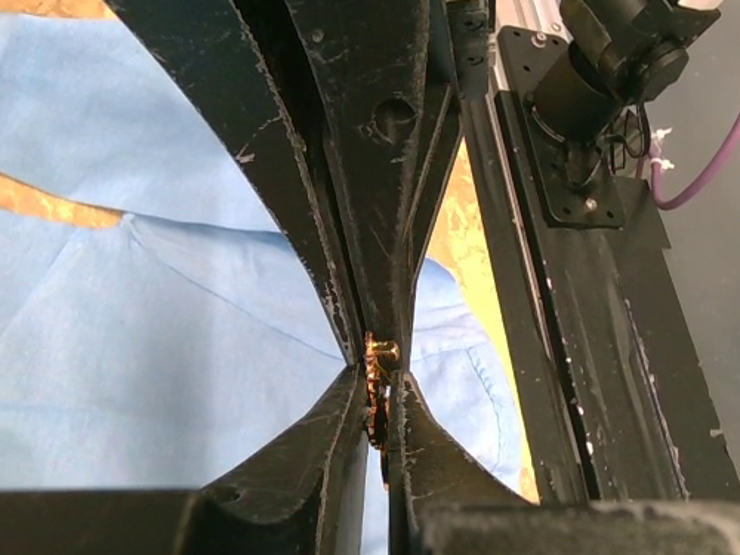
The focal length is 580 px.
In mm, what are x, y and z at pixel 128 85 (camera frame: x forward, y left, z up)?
(318, 129, 103)

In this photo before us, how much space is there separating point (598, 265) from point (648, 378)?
87 mm

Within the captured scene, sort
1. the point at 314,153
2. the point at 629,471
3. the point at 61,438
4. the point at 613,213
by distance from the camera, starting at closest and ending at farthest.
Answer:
1. the point at 314,153
2. the point at 61,438
3. the point at 629,471
4. the point at 613,213

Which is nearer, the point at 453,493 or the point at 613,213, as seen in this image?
the point at 453,493

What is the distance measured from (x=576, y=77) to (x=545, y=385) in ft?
0.723

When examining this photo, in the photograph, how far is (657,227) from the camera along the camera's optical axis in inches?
17.66

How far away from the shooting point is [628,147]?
18.18 inches

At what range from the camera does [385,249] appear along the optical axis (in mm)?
128

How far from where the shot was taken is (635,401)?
14.59 inches

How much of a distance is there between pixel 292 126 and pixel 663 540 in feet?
0.323

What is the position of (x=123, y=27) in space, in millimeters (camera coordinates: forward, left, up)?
(309, 128, 130)

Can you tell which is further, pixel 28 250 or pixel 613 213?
pixel 613 213

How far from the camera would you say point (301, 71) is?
0.113 metres

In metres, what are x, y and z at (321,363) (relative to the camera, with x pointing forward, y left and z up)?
(0.318, 0.026, -0.047)

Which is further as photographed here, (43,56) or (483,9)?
(43,56)

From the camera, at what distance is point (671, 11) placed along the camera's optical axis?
324mm

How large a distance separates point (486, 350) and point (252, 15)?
0.270 metres

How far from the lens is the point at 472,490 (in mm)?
74

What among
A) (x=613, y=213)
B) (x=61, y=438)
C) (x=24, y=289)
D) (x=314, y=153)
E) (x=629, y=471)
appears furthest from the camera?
(x=613, y=213)

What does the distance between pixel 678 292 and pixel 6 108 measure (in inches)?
17.68

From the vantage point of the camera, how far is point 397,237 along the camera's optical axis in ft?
0.415

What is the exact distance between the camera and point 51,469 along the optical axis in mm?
262

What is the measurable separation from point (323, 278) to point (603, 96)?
1.134ft
